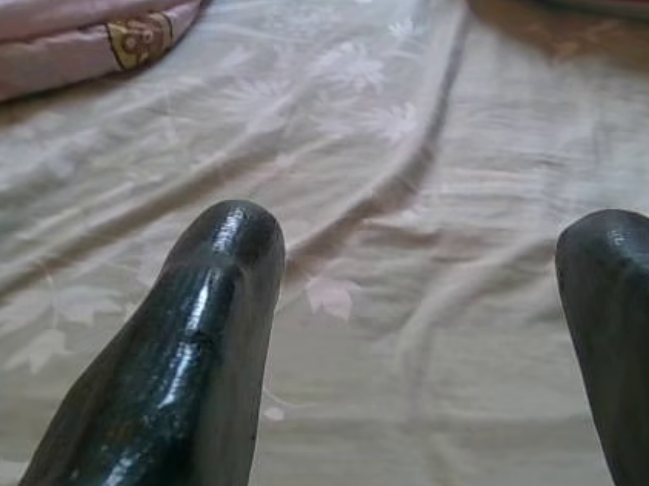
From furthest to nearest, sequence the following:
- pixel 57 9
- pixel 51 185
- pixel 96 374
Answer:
pixel 57 9
pixel 51 185
pixel 96 374

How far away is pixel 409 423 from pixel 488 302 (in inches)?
4.06

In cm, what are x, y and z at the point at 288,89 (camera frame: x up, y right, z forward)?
(14.4, -3.5, 58.0)

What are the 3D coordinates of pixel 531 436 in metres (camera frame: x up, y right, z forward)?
(-0.106, 0.114, 0.340)

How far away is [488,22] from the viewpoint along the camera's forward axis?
2.254 feet

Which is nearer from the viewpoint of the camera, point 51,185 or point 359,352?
point 359,352

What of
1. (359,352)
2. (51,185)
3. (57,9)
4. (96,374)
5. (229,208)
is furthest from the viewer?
(57,9)

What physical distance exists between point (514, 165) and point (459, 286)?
14.9cm

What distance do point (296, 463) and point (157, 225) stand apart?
0.204m

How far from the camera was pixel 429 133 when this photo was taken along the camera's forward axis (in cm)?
53.6

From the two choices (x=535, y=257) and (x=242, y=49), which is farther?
(x=242, y=49)

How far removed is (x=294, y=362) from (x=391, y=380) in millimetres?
58

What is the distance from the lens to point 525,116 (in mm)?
560

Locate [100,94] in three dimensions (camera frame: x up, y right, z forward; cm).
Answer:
(13.3, -20.0, 56.3)

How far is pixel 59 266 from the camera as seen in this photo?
42.2 centimetres

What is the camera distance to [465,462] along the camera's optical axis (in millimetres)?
330

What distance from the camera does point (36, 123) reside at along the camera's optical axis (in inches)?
20.69

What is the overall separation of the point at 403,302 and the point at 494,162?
0.569 ft

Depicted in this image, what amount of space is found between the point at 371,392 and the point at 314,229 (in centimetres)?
13.4

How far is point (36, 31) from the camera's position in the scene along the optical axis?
0.533 m

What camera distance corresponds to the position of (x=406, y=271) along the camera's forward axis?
0.424m

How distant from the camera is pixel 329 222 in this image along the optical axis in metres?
0.454

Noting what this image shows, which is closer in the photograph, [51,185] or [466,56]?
[51,185]
